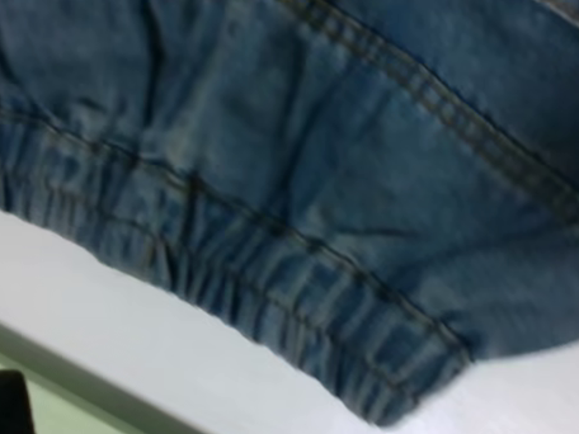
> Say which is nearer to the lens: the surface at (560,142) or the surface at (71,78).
The surface at (560,142).
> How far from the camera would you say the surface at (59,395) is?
~314 millimeters.
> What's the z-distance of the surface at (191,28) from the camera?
~288 millimeters.
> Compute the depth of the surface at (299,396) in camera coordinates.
~272 millimeters.
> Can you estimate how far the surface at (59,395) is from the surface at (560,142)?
~214 millimeters.
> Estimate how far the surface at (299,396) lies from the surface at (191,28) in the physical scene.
~140 millimeters.
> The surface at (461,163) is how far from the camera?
~245 millimeters.
